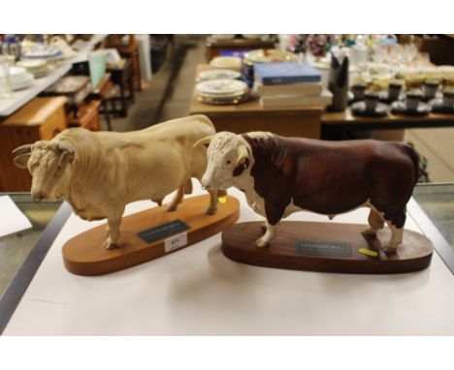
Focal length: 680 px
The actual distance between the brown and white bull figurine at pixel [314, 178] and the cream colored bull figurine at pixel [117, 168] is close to 26.5 cm.
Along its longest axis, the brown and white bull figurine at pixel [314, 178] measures 27.4 cm.
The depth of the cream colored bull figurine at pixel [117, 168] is 92.2 cm.
